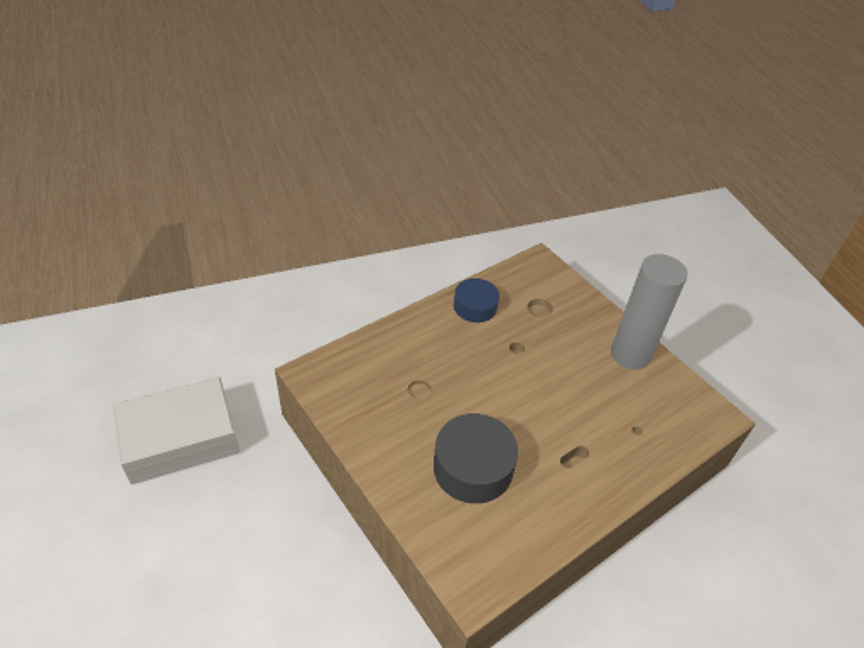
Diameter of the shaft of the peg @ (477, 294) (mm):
28
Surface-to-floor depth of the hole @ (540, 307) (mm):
6
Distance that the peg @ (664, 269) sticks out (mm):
70
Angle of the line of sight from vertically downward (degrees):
43
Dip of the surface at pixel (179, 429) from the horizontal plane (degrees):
0
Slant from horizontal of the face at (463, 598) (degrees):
0
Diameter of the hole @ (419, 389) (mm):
13
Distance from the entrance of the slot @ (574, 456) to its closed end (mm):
10
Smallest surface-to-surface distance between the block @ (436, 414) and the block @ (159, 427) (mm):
30
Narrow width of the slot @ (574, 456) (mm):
8
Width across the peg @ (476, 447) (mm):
42
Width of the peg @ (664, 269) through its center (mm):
24
